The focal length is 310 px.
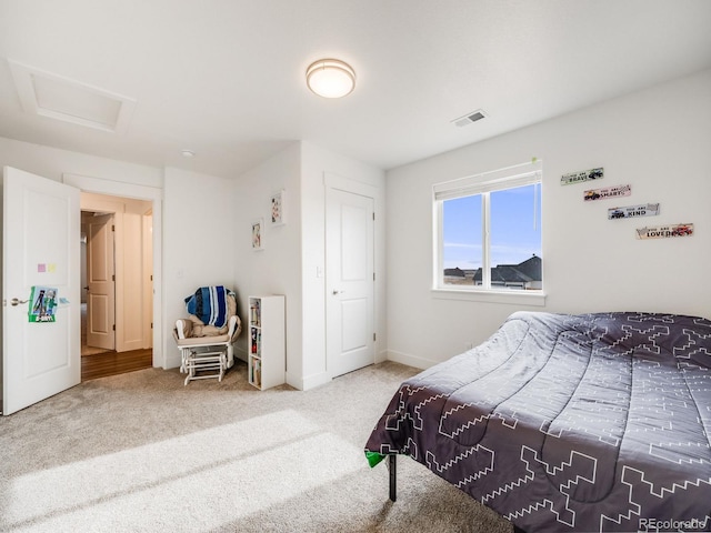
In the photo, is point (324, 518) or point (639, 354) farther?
point (639, 354)

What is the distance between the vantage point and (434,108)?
2.48 m

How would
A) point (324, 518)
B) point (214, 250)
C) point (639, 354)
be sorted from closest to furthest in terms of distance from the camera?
point (324, 518) → point (639, 354) → point (214, 250)

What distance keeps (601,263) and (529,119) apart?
1.36m

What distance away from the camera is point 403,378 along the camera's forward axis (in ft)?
11.0

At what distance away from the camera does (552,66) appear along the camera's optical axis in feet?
6.51

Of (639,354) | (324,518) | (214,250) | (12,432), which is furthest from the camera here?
(214,250)

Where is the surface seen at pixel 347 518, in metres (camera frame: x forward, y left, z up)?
(1.50, 0.04, -1.23)

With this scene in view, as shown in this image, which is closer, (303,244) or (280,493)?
(280,493)

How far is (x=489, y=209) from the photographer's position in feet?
10.6

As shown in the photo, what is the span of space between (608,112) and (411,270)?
2.27 metres

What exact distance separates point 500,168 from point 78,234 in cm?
438

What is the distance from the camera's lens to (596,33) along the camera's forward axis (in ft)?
5.64

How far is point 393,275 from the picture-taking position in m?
3.99

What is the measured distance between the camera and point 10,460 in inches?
76.7

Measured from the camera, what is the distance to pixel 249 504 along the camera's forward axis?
5.23 feet

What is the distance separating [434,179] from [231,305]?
289cm

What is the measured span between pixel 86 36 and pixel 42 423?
2763 mm

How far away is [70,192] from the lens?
10.4 ft

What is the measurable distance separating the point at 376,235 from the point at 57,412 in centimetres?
346

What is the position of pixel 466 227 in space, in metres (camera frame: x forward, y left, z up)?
(3.42, -1.23, 0.44)

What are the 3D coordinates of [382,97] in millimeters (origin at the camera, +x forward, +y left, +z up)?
(2314, -205, 1273)

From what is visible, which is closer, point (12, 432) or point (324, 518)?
point (324, 518)
